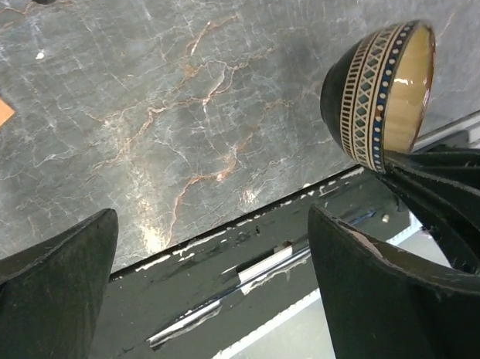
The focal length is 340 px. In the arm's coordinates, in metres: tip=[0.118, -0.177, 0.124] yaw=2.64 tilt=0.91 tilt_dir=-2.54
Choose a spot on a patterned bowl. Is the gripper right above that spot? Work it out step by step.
Patterned bowl: at (377, 81)
Where the gripper would land: (132, 185)
Gap right in the image ≈ 0.128 m
Gap up in the image ≈ 0.071 m
Image right, in the arm's axes = (cos(yaw), sin(yaw)) = (cos(2.64), sin(2.64)) = (-0.877, 0.481)
Image up, in the arm's axes = (-sin(yaw), cos(yaw)) = (-0.481, -0.877)
Move = gap right × image right + gap up × image up = 0.128 × (-0.877, 0.481) + 0.071 × (-0.481, -0.877) = (-0.146, -0.001) m
New position = tip + move = (0.118, -0.177) + (-0.146, -0.001) = (-0.028, -0.178) m
Distance to move = √((-0.146)² + (-0.001)²) = 0.146 m
Lined up (within 0.02 m)? 0.146 ≥ 0.02, so no
